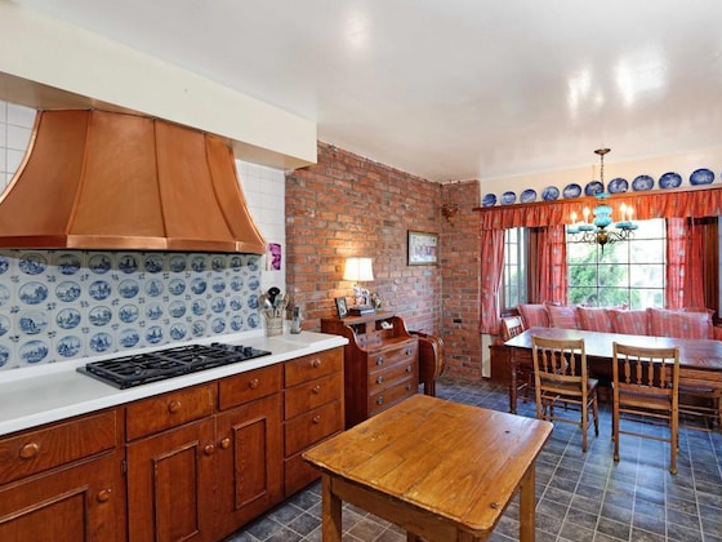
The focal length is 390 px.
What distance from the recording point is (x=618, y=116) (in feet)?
9.19

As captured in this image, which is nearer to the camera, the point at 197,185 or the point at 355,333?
the point at 197,185

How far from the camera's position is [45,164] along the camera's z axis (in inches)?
72.9

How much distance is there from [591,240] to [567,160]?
0.95 m

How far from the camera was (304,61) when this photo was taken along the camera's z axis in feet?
6.91

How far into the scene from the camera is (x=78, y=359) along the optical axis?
2.07m

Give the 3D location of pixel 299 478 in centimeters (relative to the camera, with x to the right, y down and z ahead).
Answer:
(-38, 128, 243)

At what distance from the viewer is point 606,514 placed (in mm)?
2161

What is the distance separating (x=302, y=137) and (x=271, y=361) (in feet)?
5.30

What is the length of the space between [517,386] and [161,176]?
11.8 feet

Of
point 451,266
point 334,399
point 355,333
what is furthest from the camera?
point 451,266

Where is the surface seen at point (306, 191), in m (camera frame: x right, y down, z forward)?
(-0.45, -0.66, 3.25)

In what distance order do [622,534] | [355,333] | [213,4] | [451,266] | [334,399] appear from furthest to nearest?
[451,266] → [355,333] → [334,399] → [622,534] → [213,4]

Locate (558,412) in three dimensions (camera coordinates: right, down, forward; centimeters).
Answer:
(197, 140, 378)

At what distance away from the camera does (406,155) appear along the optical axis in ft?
12.5

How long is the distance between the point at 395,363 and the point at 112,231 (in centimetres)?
233

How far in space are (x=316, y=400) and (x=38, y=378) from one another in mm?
1432

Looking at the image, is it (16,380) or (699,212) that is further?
(699,212)

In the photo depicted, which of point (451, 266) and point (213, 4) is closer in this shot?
point (213, 4)

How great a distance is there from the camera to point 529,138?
3.32 meters

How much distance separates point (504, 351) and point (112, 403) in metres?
4.08

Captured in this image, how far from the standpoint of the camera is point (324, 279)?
11.2 ft

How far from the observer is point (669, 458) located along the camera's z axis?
8.96 ft
